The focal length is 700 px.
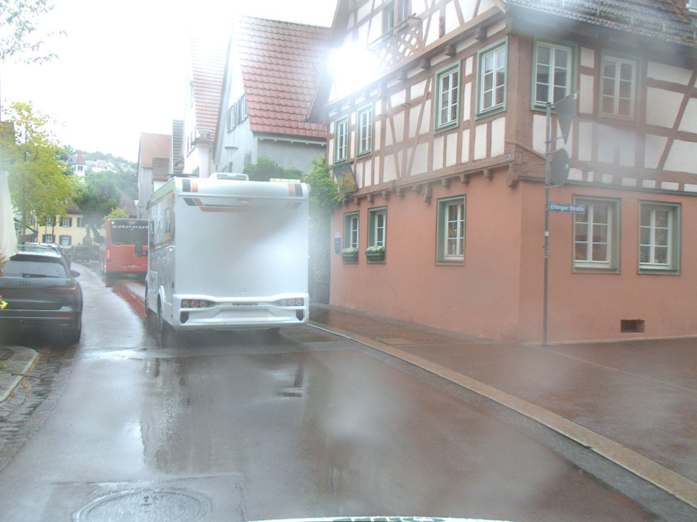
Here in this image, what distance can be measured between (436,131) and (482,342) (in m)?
4.66

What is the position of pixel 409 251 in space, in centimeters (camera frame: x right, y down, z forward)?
(136, -20, 1579)

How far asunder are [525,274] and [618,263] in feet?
6.80

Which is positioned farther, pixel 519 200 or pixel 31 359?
pixel 519 200

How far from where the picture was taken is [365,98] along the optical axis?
17.9 metres

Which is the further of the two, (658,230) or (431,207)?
(431,207)

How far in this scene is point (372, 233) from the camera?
58.3ft

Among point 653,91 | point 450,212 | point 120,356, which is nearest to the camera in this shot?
point 120,356

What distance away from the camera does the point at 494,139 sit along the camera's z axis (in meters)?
12.6

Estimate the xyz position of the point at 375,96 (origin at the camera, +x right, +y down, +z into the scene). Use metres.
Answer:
(0.66, -3.91, 17.45)

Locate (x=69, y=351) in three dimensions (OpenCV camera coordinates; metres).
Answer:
(-4.26, 1.32, 10.75)

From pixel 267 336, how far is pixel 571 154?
6.16 meters

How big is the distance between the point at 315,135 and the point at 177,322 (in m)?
18.1

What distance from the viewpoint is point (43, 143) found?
2335 centimetres

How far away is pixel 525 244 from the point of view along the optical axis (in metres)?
12.1

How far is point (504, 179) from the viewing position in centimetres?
1259

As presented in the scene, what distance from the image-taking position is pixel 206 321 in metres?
10.9

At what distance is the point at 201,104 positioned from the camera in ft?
140

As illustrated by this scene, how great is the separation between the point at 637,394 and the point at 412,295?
7885 mm

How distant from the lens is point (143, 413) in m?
6.77

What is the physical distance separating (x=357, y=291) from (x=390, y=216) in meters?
2.56

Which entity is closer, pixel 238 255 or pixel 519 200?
pixel 238 255

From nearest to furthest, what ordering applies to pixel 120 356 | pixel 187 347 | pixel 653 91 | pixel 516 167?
1. pixel 120 356
2. pixel 187 347
3. pixel 516 167
4. pixel 653 91
